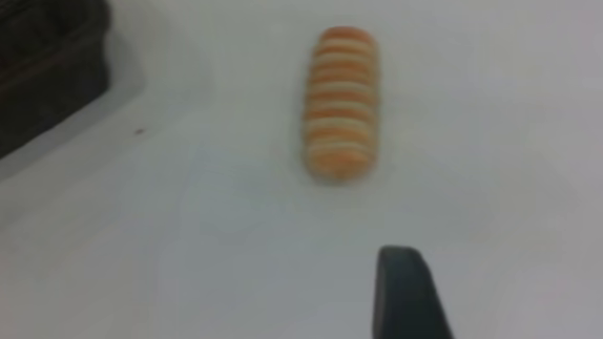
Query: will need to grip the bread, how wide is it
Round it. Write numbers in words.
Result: Six centimetres.
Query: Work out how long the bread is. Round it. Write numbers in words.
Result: Fourteen centimetres.
